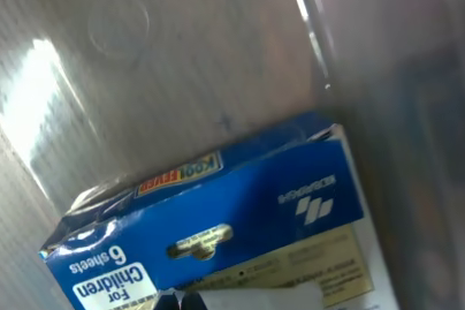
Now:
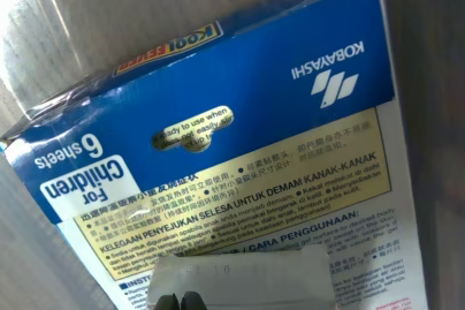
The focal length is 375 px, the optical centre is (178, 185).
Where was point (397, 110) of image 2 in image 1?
[369, 225]
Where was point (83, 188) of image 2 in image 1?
[109, 289]
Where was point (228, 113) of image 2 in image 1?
[229, 227]
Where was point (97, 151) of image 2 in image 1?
[121, 259]
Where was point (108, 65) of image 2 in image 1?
[130, 178]
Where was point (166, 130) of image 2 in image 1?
[178, 242]
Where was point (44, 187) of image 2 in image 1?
[76, 288]
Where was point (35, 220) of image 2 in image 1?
[62, 307]
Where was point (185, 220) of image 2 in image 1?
out of view
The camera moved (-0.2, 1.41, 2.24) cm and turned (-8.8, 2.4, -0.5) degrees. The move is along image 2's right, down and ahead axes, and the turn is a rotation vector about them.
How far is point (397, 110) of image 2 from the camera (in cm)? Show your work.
Match in image 1: (369, 225)
Lens distortion: small
Corrected for the turn = (369, 225) rotated by (8.8, -2.4, 0.5) degrees = (349, 169)
Shift in y = 169 - 110 = 59 px
Pixels from centre = 169 - 185 = -16 px
Depth = (focal length × move down - pixels from centre × move ahead) / shift = (375 × 1.41 - (-16) × 2.24) / 59 = (528.75 - (-35.84)) / 59 = 564.59 / 59 = 9.6 cm
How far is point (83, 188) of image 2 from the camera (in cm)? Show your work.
Match in image 1: (109, 289)
Lens distortion: small
Corrected for the turn = (109, 289) rotated by (8.8, -2.4, 0.5) degrees = (94, 229)
Shift in y = 229 - 188 = 41 px
Pixels from centre = 229 - 185 = 44 px
Depth = (focal length × move down - pixels from centre × move ahead) / shift = (375 × 1.41 - 44 × 2.24) / 41 = (528.75 - 98.56) / 41 = 430.19 / 41 = 10.5 cm
